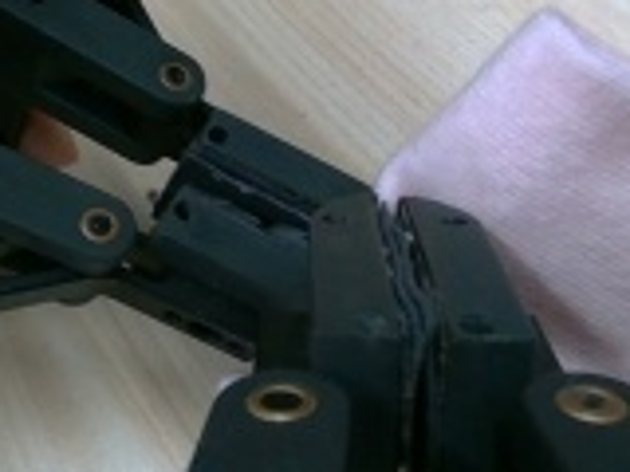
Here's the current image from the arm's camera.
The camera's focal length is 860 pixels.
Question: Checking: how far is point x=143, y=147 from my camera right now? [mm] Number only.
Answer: 132

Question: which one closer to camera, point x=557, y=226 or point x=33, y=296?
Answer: point x=557, y=226

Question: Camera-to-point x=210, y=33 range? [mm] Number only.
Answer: 193

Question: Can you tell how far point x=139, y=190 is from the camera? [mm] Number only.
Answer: 178

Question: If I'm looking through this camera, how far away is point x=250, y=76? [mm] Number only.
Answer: 184

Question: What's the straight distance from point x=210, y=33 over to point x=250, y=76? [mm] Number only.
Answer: 17

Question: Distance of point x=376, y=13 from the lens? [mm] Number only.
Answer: 182

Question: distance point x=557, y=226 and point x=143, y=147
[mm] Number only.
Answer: 68

